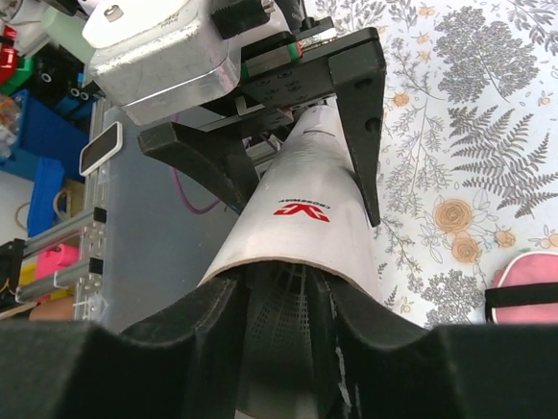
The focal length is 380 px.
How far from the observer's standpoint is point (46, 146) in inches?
80.24

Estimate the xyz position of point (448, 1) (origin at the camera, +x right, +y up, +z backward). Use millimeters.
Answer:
(230, 283, -507)

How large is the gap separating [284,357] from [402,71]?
1.533ft

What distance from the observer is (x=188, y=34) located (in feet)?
0.338

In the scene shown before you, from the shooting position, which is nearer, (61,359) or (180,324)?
(61,359)

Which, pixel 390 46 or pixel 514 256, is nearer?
pixel 514 256

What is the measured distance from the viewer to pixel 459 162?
1.431 ft

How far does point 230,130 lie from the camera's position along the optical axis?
0.224 meters

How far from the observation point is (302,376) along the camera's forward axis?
5.75 inches

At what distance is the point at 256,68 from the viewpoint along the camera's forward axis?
0.161 m

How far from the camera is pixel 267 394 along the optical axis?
0.458 feet

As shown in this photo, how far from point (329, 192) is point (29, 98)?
7.888ft

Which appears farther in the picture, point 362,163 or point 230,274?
point 362,163

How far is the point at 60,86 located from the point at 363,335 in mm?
2704

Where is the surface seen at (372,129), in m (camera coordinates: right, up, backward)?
(0.047, 0.040, -0.189)

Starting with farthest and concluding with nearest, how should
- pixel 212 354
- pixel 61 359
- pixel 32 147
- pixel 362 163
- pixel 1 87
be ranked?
pixel 1 87
pixel 32 147
pixel 362 163
pixel 212 354
pixel 61 359

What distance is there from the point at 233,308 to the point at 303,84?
11.5cm

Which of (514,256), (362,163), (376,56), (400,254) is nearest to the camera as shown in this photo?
(376,56)

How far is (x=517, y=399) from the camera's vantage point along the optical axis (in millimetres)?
30

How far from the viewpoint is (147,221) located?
0.702m

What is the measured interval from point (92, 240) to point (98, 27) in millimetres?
733

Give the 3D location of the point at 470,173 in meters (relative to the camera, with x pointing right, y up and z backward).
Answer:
(0.218, 0.041, -0.427)

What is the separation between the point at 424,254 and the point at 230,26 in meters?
0.379
